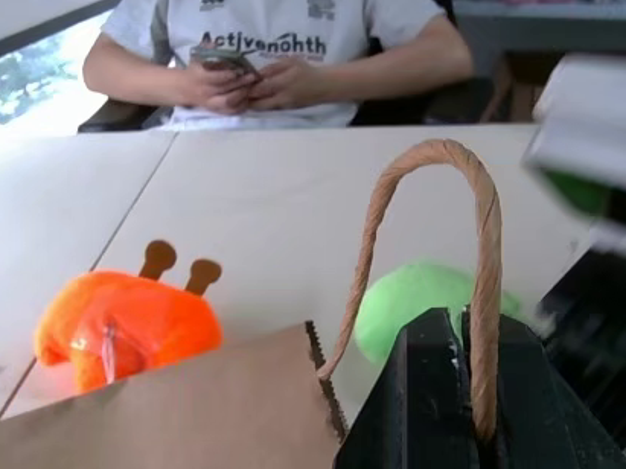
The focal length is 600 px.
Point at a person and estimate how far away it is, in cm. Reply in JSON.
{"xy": [297, 14], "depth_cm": 100.3}
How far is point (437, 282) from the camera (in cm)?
33.3
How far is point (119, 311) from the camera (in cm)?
32.8
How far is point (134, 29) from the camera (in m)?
1.023
